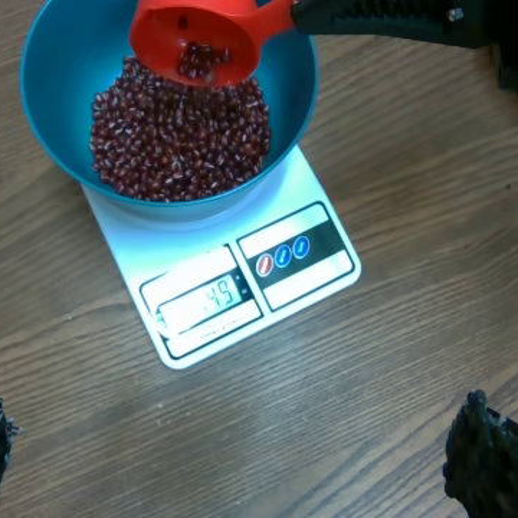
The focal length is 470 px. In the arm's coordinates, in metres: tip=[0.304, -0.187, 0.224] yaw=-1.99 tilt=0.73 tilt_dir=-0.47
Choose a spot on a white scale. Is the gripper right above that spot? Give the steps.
White scale: at (223, 272)
Spot straight below the gripper: (218, 401)
Gap right in the picture ~ 0.001 m
Gap up in the picture ~ 0.085 m
Picture right, in the arm's axes = (cos(yaw), sin(yaw)) = (cos(-1.99), sin(-1.99)) = (-0.407, -0.913)
Picture up, in the arm's axes = (-sin(yaw), cos(yaw)) = (0.913, -0.407)
Move = gap right * picture right + gap up * picture up = 0.001 * (-0.407, -0.913) + 0.085 * (0.913, -0.407) = (0.077, -0.036) m
Target = tip + move = (0.304, -0.187) + (0.077, -0.036) = (0.381, -0.223) m
Distance to move = sqrt(0.077**2 + (-0.036)**2) = 0.085 m
Lined up (within 0.02 m)? 0.085 >= 0.02, so no
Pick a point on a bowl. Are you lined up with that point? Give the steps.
Bowl: at (76, 49)
Spot straight below the gripper: (218, 401)
Gap right in the picture ~ -0.097 m
Gap up in the picture ~ 0.214 m
Picture right, in the arm's axes = (cos(yaw), sin(yaw)) = (cos(-1.99), sin(-1.99)) = (-0.407, -0.913)
Picture up, in the arm's axes = (-sin(yaw), cos(yaw)) = (0.913, -0.407)
Move = gap right * picture right + gap up * picture up = -0.097 * (-0.407, -0.913) + 0.214 * (0.913, -0.407) = (0.235, 0.001) m
Target = tip + move = (0.304, -0.187) + (0.235, 0.001) = (0.539, -0.186) m
Distance to move = sqrt(0.235**2 + 0.001**2) = 0.235 m
Lined up (within 0.02 m)? 0.235 >= 0.02, so no
